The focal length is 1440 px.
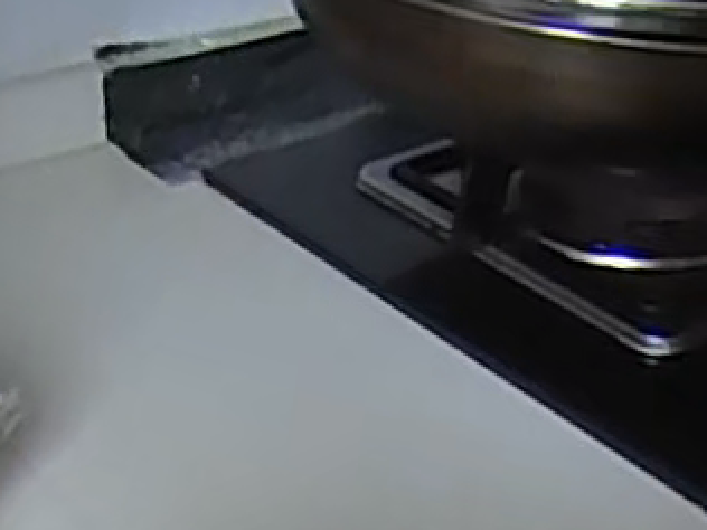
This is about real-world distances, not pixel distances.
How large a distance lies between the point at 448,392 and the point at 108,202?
0.256 meters

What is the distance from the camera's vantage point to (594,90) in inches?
21.60

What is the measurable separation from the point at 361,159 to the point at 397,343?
14.6 centimetres

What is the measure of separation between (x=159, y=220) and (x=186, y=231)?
21 mm

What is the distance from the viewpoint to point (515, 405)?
0.628 m

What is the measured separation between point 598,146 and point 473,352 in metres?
0.117

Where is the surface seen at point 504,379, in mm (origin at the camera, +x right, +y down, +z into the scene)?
(66, 50, 634)

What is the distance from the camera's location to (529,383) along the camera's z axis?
0.627 metres

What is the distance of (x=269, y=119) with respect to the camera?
907 millimetres

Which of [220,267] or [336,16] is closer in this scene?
[336,16]

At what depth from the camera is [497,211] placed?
0.714m

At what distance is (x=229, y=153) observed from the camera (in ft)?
2.773

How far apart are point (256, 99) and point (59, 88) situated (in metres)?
0.133

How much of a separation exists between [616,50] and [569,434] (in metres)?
0.168

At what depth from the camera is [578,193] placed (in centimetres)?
70.1

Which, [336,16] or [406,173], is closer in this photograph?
[336,16]

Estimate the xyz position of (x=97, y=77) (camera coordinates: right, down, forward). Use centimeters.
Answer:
(-14.8, -10.9, 83.9)

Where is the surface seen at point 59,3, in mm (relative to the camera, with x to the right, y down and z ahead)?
(-264, -236, 1297)

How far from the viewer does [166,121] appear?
2.824 ft

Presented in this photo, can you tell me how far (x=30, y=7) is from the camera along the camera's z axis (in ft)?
4.293
